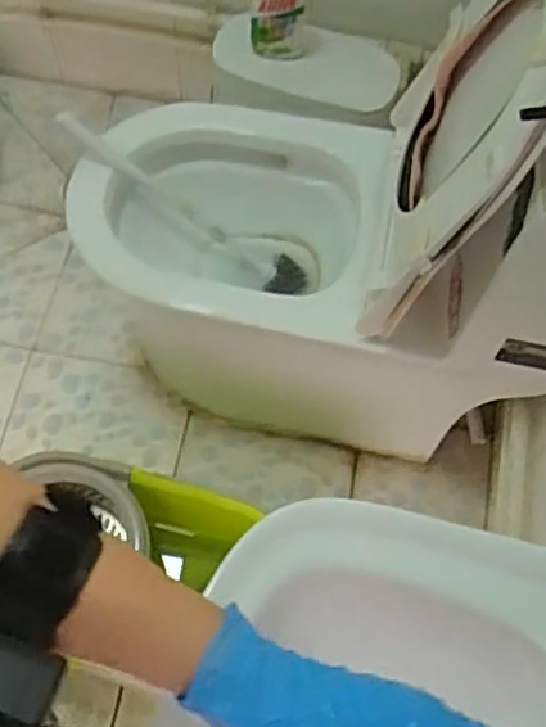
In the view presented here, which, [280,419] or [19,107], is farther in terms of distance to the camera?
[19,107]

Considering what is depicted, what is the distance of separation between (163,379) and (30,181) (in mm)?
479

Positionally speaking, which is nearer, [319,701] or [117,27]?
[319,701]

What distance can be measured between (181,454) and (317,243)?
0.402m

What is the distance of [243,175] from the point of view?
1.227 m

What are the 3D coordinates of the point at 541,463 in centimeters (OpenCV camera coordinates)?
(35.1, 13.0, 107.7)

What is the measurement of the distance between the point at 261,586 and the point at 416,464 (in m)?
0.825

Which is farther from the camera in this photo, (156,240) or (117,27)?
(117,27)

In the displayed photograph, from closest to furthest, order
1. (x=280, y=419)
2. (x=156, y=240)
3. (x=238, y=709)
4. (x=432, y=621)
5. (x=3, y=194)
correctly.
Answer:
(x=238, y=709) < (x=432, y=621) < (x=156, y=240) < (x=280, y=419) < (x=3, y=194)

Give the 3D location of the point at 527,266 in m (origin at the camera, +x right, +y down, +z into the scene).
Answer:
(0.260, -0.099, 0.851)

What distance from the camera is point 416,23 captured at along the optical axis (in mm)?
1377

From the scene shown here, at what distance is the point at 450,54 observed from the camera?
1.012m

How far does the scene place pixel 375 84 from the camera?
139.5cm

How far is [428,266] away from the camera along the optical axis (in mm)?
880

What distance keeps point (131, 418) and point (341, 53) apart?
0.687 meters

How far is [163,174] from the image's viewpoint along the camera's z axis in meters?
1.200

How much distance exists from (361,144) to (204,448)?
534mm

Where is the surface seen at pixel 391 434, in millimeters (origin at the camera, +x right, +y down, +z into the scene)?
(189, 115, 1327)

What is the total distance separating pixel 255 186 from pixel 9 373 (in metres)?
0.535

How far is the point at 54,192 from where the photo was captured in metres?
1.594

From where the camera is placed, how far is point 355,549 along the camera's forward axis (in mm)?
582

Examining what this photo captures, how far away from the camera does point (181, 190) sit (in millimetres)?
1227

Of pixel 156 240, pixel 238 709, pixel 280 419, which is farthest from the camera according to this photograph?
pixel 280 419
